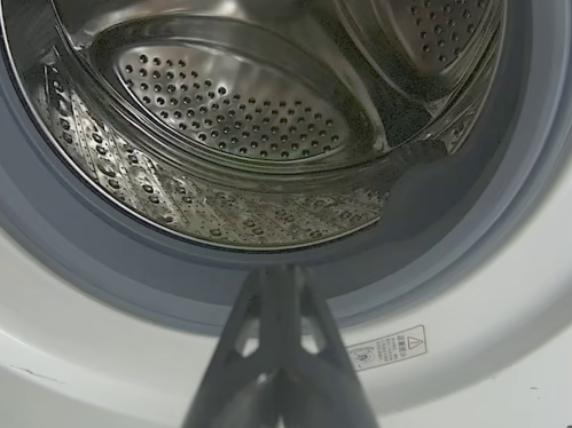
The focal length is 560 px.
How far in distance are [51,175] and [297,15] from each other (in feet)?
1.319

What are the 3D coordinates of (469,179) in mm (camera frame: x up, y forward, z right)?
(20, 330, 107)

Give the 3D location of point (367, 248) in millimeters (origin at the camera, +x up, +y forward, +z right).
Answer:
(-24, 377, 54)

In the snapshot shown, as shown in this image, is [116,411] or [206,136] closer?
[116,411]

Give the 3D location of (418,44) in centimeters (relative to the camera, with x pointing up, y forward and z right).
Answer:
(19.2, 64.6, 15.0)

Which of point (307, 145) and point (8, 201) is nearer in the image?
point (8, 201)

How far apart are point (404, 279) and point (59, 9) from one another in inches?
20.95

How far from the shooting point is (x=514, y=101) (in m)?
0.290

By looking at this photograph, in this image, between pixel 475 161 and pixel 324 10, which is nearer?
pixel 475 161

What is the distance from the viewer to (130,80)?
28.94 inches

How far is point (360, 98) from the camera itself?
0.706 m

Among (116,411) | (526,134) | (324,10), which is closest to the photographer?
(526,134)

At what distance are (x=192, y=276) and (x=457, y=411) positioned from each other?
20.7 centimetres

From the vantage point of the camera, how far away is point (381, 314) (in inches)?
14.32

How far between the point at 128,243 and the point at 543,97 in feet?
0.906

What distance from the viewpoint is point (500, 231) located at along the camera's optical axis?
32.5 centimetres

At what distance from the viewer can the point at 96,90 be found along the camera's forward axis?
696 mm

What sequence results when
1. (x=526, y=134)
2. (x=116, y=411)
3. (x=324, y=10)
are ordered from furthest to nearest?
(x=324, y=10) → (x=116, y=411) → (x=526, y=134)

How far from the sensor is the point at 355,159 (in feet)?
2.431

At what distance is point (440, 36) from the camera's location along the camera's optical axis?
633 millimetres

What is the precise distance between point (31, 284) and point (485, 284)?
0.292 metres

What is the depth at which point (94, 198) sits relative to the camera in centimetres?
40.3

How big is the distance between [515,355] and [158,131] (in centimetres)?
53.0
